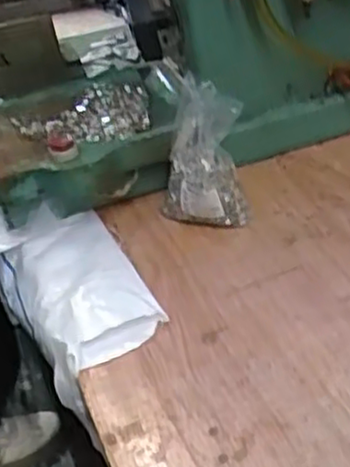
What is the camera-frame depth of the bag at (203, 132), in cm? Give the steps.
Opposite edges: (169, 58), (177, 220)
Physical span across the view ~ 13.7 cm
Apparent span = sqrt((177 - 169)**2 + (220 - 58)**2) = 162 px
Focal length ~ 700 px
Distance from the camera = focal length * physical span / apparent span = 700 * 13.7 / 162 = 59.2 cm
